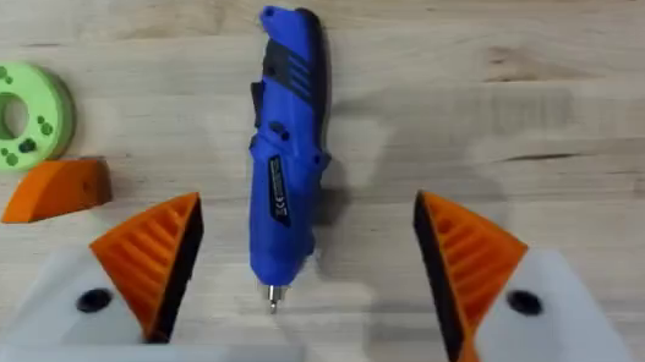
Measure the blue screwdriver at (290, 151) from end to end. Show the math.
Actual size ~ 19.6 cm
Endpoints: (290, 10), (290, 283)
Size in pixels = 283 - 10 = 273 px
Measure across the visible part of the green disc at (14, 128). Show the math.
Actual size ~ 8.4 cm
Endpoints: (14, 62), (14, 169)
Size in pixels = 169 - 62 = 107 px
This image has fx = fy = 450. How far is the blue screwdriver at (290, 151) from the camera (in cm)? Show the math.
Distance from the camera = focal length * actual size / size in pixels = 450 * 19.6 / 273 = 32.3 cm
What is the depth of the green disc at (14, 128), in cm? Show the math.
Distance from the camera = focal length * actual size / size in pixels = 450 * 8.4 / 107 = 35.3 cm
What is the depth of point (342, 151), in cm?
35.4
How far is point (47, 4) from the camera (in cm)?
36.6
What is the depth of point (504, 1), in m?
0.34
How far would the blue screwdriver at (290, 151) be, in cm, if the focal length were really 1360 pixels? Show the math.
Distance from the camera = focal length * actual size / size in pixels = 1360 * 19.6 / 273 = 97.6 cm
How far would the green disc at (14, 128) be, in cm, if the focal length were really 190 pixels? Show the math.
Distance from the camera = focal length * actual size / size in pixels = 190 * 8.4 / 107 = 14.9 cm
